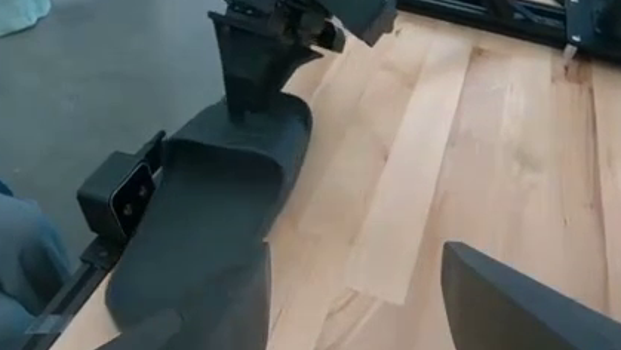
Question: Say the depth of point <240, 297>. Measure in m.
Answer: roughly 0.077m

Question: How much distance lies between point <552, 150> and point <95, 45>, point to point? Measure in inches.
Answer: roughly 76.8in

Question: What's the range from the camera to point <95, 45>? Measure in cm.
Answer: roughly 197.1cm

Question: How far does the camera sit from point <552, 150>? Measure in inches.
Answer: roughly 17.3in

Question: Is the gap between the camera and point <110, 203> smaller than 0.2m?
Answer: no

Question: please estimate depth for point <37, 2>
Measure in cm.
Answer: roughly 208.1cm

